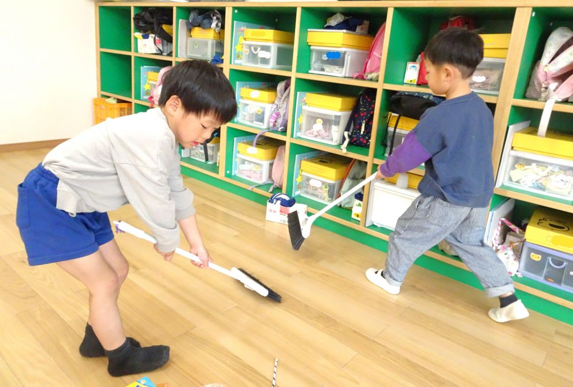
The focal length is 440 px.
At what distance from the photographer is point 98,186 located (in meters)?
1.09

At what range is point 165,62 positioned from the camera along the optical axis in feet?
11.5

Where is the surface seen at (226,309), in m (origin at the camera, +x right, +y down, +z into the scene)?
(-0.21, 0.41, 1.57)

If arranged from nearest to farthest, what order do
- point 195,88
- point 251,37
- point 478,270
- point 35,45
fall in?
point 195,88 → point 478,270 → point 251,37 → point 35,45

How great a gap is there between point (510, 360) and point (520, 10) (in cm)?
123

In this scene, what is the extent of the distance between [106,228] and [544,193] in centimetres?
158

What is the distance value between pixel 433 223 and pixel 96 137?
122cm

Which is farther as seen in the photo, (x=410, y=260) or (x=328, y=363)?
(x=410, y=260)

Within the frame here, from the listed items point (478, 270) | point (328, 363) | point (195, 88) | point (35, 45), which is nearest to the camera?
point (195, 88)

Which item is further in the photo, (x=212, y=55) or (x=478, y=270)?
(x=212, y=55)

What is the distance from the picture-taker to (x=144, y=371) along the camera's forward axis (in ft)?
4.04

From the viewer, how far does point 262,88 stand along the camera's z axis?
282 centimetres

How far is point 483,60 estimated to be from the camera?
183 centimetres

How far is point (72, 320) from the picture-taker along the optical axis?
143cm

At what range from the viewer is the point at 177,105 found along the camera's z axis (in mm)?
1096

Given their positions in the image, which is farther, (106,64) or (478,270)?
(106,64)

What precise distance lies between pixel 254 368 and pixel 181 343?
253mm

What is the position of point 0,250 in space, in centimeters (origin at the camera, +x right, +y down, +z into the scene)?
(-120, 24, 185)

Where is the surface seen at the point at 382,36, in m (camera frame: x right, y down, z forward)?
(0.47, -0.77, 2.16)

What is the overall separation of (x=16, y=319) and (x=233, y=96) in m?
1.02

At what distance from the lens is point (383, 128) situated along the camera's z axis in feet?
6.92

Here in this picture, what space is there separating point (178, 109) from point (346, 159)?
5.23 feet

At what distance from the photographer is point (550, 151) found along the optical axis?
1.64m
